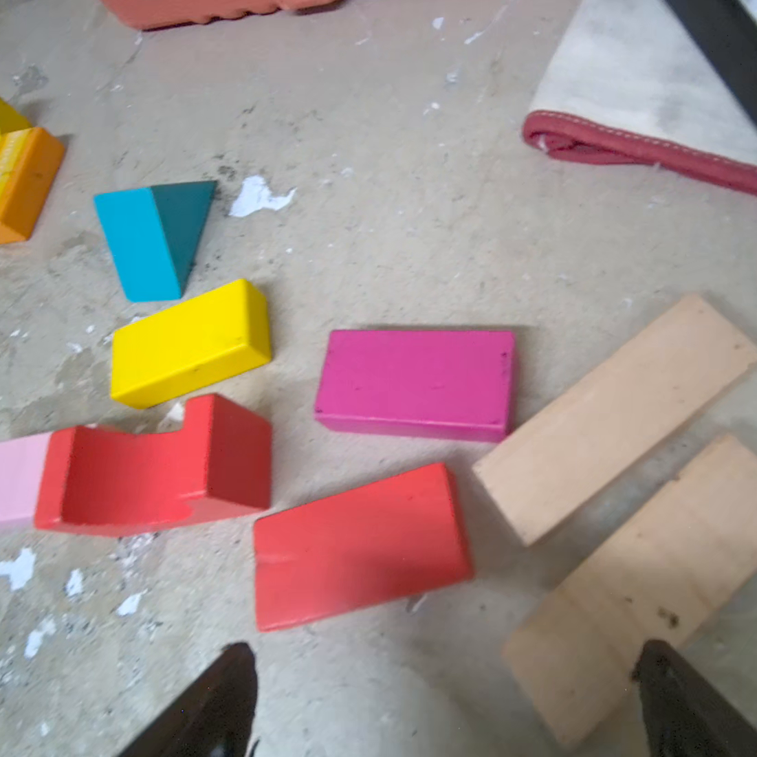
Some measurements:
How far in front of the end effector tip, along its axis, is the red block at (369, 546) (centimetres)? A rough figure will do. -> approx. 4 cm
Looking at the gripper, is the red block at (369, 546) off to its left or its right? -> left
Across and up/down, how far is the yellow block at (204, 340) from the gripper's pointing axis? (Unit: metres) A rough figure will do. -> left 0.08 m, up 0.03 m
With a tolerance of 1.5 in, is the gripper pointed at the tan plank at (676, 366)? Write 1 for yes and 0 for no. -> 0
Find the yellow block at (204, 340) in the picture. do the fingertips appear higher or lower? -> lower
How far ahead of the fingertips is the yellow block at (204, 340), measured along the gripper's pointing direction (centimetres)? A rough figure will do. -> approx. 10 cm
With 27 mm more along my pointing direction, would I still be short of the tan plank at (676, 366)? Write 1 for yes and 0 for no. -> 1
